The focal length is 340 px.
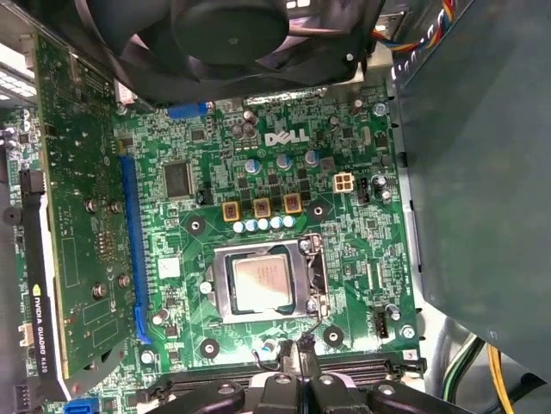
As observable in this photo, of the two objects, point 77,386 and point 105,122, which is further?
point 105,122

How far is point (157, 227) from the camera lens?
21.1 centimetres

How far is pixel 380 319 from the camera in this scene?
0.636 feet

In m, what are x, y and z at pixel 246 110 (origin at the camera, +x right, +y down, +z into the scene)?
(-0.016, -0.058, 0.198)

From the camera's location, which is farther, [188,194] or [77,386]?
[188,194]

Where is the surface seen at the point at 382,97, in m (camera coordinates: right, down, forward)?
(0.065, -0.069, 0.204)

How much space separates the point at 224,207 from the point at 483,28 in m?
0.145

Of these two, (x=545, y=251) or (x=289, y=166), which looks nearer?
(x=545, y=251)

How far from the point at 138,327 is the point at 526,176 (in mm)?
196

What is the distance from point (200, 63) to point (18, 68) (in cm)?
10.5

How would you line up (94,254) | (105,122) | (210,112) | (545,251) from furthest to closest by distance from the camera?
(210,112) → (105,122) → (94,254) → (545,251)

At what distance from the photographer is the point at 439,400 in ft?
0.302

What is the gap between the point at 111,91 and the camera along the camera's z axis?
0.654ft

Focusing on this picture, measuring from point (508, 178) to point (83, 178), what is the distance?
6.97 inches

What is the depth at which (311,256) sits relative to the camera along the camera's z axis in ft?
0.665

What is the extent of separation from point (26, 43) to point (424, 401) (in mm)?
203

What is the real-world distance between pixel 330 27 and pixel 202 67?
5.5 cm

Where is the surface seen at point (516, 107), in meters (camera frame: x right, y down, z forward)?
(0.075, -0.032, 0.104)

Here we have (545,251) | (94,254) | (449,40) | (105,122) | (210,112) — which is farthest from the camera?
(210,112)

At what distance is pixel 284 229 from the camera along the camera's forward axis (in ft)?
0.674

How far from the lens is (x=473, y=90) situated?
12.7 cm

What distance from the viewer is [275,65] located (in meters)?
0.150

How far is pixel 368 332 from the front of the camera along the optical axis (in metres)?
0.202
